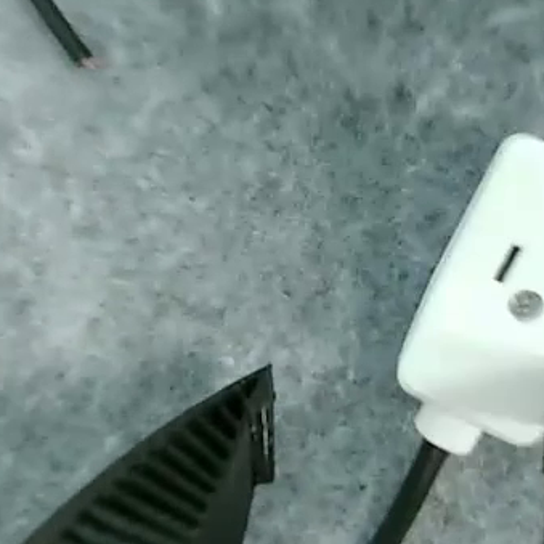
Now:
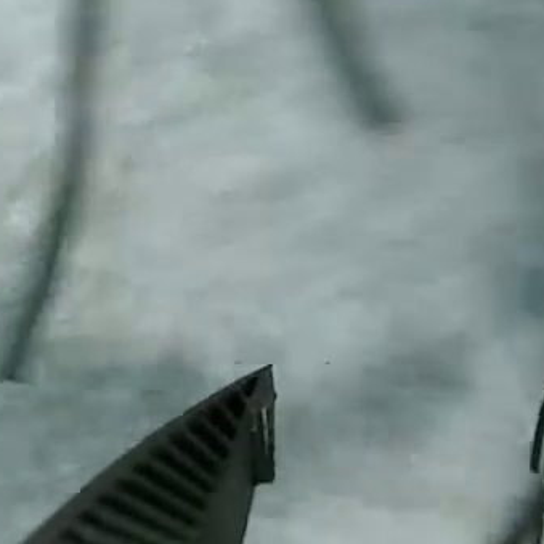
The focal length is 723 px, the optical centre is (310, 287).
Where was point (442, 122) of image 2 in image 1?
[130, 54]
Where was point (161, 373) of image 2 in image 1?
out of view
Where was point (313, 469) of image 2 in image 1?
[84, 409]
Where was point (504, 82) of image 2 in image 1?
[177, 7]
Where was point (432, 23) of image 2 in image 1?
out of view
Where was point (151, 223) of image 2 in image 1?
out of view
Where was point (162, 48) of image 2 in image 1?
out of view
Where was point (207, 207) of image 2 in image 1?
out of view
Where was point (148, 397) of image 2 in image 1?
out of view
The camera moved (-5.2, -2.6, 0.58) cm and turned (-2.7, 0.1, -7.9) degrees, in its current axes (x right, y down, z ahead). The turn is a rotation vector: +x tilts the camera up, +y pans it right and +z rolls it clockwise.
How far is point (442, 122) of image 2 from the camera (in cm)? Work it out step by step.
Same point in image 1: (130, 54)
Lens distortion: small
Without the rotation = (130, 54) rotated by (2.7, -0.1, 7.9) degrees = (162, -7)
Parallax in x = 162 - 442 = -280 px
Pixels from centre = 162 - 310 = -148 px
Depth = (focal length × move right - pixels from centre × move ahead) / parallax = (723 × (-5.2) - (-148) × 0.58) / (-280) = (-3759.6 - (-85.84)) / (-280) = -3673.76 / (-280) = 13.1 cm
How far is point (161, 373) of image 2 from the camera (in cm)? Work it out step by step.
Same point in image 1: out of view, so can't triangulate
Depth ≈ 15.1 cm
